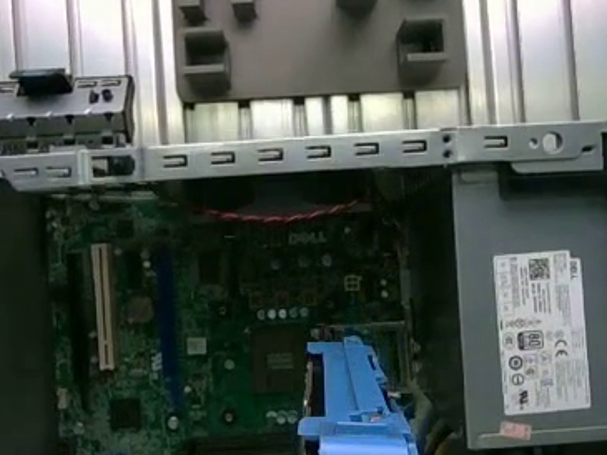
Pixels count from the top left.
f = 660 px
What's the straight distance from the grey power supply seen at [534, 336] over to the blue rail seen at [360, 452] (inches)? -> Best guess: 8.5 inches.
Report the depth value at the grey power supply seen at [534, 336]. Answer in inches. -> I'd estimate 12.4 inches.
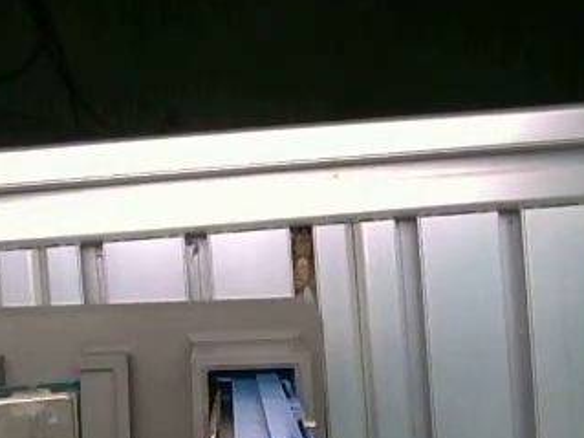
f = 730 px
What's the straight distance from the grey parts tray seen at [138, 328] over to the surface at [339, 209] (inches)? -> Best guess: 3.5 inches.
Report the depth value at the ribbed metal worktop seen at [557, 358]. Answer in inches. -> I'd estimate 11.2 inches.
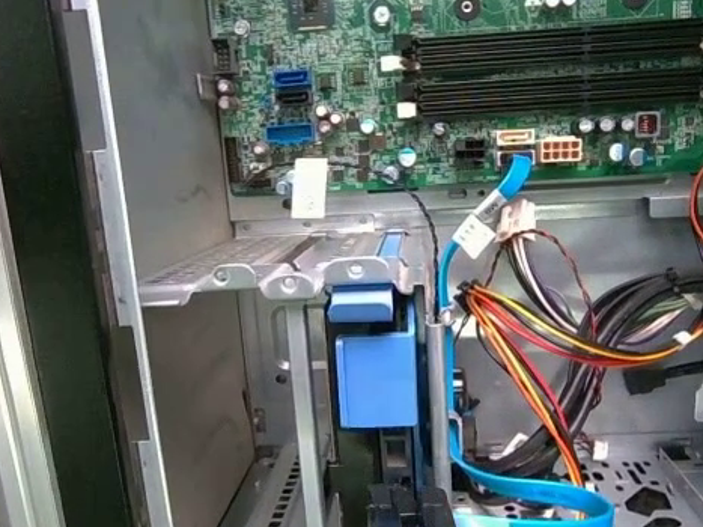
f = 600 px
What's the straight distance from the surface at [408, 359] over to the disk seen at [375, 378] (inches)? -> Best guess: 0.4 inches.
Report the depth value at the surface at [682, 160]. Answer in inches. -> I'd estimate 10.8 inches.
